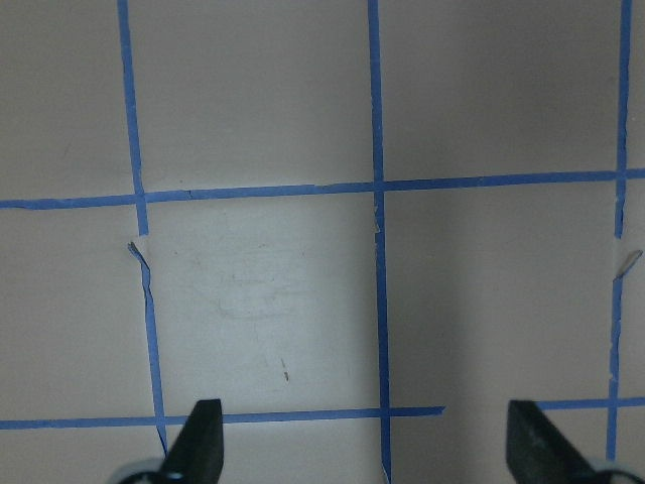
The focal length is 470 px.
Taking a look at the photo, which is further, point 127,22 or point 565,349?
point 565,349

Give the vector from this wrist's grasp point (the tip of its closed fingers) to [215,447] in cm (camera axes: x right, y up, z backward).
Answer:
(-4.5, -0.2, 2.3)

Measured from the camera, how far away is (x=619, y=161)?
0.461 meters

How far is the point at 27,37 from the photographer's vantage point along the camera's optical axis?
1.494 ft

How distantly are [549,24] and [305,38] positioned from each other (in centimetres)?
23.4

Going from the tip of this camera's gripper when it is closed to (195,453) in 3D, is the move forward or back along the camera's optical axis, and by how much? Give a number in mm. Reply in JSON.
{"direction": "back", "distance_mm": 43}

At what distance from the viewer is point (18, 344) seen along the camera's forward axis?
49.5 cm

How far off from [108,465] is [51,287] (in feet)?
0.669

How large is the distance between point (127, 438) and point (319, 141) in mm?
379

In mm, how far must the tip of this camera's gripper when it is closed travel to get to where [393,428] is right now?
373

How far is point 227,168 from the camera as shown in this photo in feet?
1.537

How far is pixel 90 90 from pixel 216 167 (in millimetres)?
144

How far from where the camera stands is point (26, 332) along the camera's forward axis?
49.3 centimetres

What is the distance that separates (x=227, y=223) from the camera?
0.476 metres

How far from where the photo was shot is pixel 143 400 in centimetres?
50.1

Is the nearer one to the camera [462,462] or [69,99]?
[69,99]

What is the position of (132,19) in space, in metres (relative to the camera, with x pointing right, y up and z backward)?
(-0.187, 0.217, -0.452)

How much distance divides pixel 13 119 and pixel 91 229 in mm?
132

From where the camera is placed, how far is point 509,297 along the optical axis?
18.90 inches

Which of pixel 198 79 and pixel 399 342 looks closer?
pixel 198 79

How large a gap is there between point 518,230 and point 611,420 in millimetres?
231

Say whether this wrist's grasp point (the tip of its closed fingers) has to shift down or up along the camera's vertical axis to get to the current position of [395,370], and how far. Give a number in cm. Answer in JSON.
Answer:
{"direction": "down", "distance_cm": 7.6}

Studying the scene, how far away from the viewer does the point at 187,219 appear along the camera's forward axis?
0.476 meters

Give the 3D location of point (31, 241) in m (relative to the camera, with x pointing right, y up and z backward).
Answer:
(-0.303, 0.002, -0.481)

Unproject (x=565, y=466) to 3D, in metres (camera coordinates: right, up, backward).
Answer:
(0.057, -0.053, -0.110)
